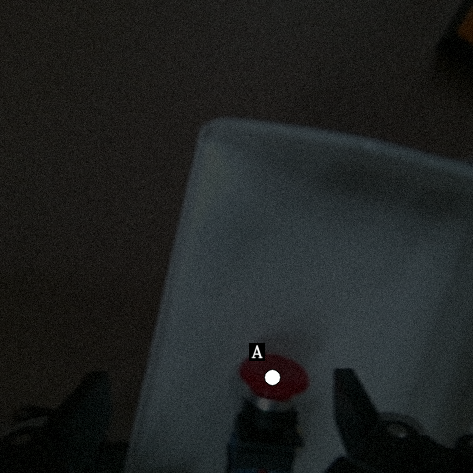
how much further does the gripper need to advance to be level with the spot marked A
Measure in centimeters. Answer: About 3.2cm
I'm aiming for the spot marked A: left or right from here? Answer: Right
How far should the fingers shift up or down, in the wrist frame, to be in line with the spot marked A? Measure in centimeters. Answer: 1.7cm down
